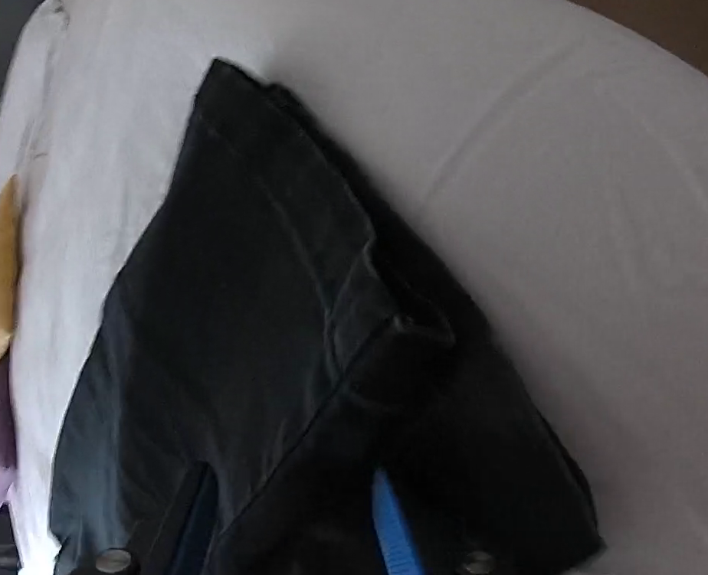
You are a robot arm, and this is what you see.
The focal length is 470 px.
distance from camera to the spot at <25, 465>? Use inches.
27.7 in
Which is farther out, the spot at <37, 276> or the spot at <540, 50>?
The spot at <37, 276>
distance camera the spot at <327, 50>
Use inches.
6.4 in
